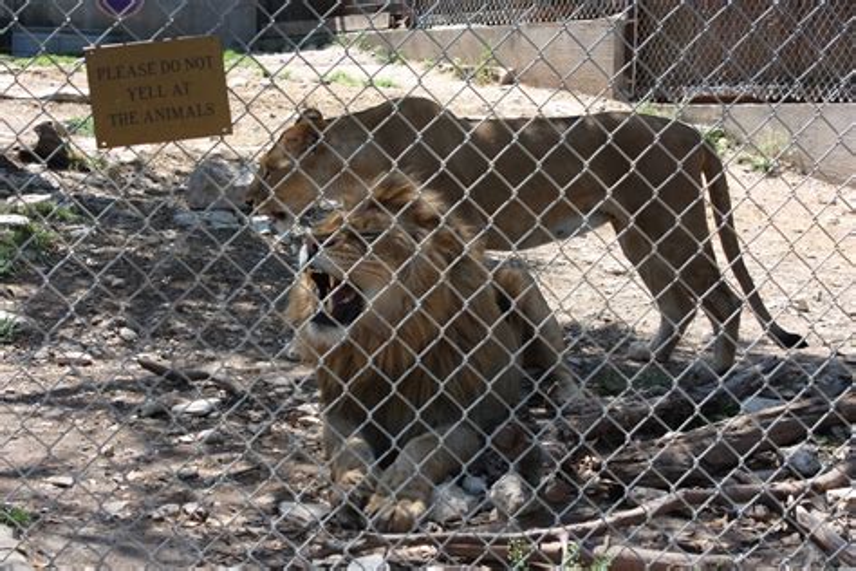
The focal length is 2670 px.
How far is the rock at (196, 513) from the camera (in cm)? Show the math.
Endpoints: (181, 511), (208, 511)
True size ≈ 7.7 cm
Size in the image = 208 − 181 = 27 px
Distance = focal length × true size ÷ size in the image = 2670 × 7.7 ÷ 27 = 761.4 cm
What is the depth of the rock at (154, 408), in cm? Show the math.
Endpoints: (137, 410), (170, 407)
True size ≈ 11.3 cm
Size in the image = √((170 − 137)² + (410 − 407)²) = 33 px
Distance = focal length × true size ÷ size in the image = 2670 × 11.3 ÷ 33 = 914.3 cm
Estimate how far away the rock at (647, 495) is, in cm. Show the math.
Endpoints: (629, 503), (667, 492)
True size ≈ 11.3 cm
Size in the image = √((667 − 629)² + (503 − 492)²) = 40 px
Distance = focal length × true size ÷ size in the image = 2670 × 11.3 ÷ 40 = 754.3 cm
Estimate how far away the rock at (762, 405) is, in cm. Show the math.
Endpoints: (739, 411), (785, 402)
True size ≈ 16.1 cm
Size in the image = √((785 − 739)² + (411 − 402)²) = 47 px
Distance = focal length × true size ÷ size in the image = 2670 × 16.1 ÷ 47 = 914.6 cm
